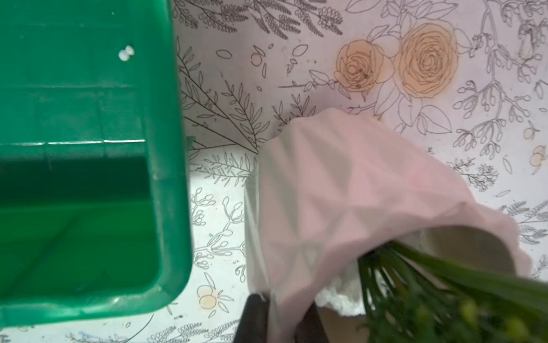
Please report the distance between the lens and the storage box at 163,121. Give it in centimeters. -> 9.1
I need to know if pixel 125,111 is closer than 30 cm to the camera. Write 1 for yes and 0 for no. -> 1
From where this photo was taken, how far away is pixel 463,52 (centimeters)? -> 16.0
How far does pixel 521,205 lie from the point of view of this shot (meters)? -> 0.201
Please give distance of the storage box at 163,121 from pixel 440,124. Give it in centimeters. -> 16.1
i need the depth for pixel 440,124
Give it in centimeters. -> 17.2
